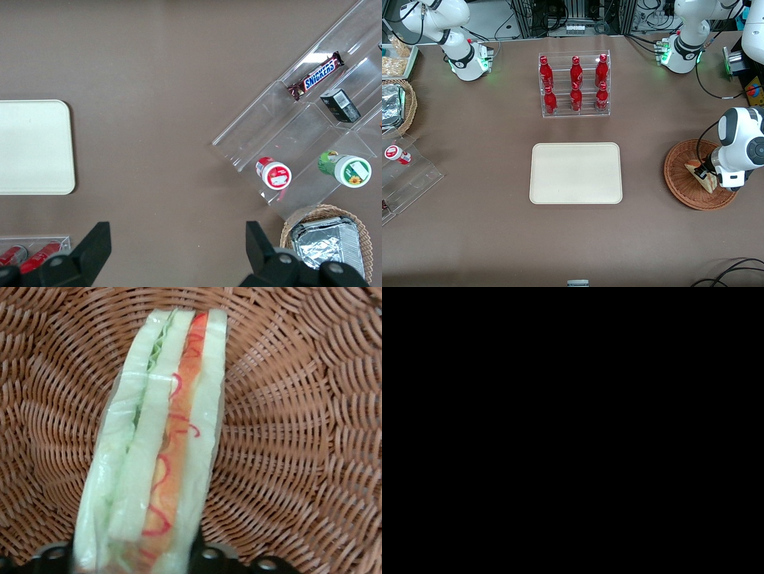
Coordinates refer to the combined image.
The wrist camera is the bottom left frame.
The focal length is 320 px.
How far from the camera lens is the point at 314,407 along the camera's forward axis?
21.3 centimetres

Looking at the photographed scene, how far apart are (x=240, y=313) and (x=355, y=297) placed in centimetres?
6.3

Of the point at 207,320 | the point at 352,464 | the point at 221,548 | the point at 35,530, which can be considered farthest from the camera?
the point at 35,530

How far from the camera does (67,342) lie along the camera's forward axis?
8.38 inches

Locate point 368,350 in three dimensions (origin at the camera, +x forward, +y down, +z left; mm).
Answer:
(177, -42, -94)

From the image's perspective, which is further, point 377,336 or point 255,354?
point 255,354

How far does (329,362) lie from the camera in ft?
0.66

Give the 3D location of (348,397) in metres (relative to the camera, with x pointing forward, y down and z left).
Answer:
(0.202, -0.020, -0.095)

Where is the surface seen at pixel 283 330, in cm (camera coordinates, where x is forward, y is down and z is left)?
(20.2, -6.2, -5.6)

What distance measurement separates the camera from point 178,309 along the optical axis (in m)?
0.20

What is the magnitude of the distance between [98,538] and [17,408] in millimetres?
151

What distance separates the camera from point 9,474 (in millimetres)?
229

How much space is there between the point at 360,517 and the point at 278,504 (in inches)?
2.03

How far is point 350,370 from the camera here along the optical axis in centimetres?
19.1

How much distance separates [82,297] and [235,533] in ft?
0.65

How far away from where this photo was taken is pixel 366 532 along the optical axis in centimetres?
19.8

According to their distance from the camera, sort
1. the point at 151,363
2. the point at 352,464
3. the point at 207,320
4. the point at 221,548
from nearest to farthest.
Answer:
the point at 221,548, the point at 151,363, the point at 207,320, the point at 352,464

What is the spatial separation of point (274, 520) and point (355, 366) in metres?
0.12

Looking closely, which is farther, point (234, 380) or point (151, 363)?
point (234, 380)

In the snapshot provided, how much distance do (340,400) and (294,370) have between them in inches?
1.31

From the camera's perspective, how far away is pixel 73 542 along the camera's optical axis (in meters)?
0.12

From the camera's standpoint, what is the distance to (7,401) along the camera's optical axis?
22.1 centimetres

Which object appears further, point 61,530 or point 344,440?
point 61,530
